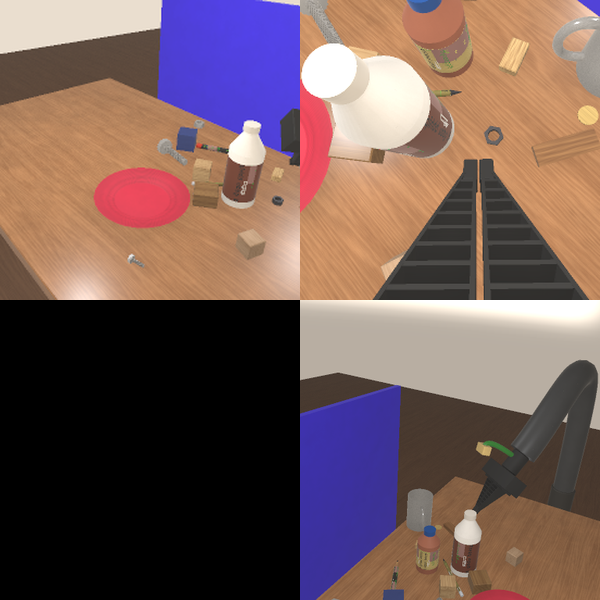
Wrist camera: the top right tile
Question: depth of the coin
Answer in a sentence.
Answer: In camera coordinates, the coin has a depth of 28.3 cm.

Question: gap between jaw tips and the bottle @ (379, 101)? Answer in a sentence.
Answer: From the end effector fingertips to the bottle @ (379, 101) it is 7.3 cm.

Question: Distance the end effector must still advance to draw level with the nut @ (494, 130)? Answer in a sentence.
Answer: The approach-axis offset between the TCP and the nut @ (494, 130) is 11.7 cm.

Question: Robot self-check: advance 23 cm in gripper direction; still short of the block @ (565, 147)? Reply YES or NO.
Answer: NO

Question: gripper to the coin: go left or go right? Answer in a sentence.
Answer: Relative to my fingers, the coin is on my right.

